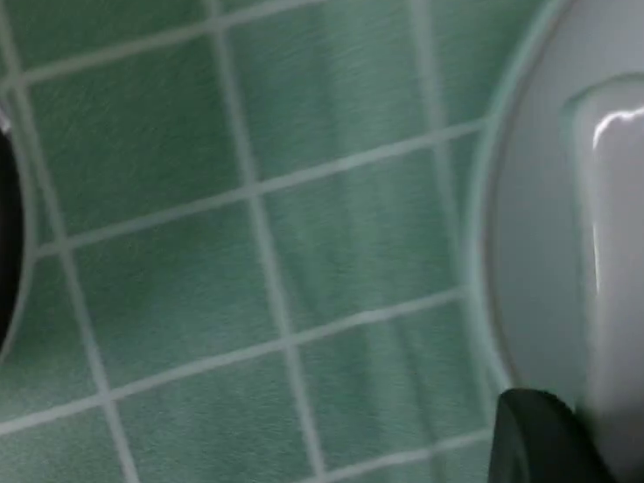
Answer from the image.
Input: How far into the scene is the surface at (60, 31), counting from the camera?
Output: ~7.1 inches
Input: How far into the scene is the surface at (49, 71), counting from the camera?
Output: ~7.2 inches
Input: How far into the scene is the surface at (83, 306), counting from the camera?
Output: ~7.6 inches
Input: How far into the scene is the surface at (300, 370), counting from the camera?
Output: ~7.9 inches
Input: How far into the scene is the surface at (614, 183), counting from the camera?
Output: ~3.7 inches
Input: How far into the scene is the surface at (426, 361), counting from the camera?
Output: ~8.0 inches
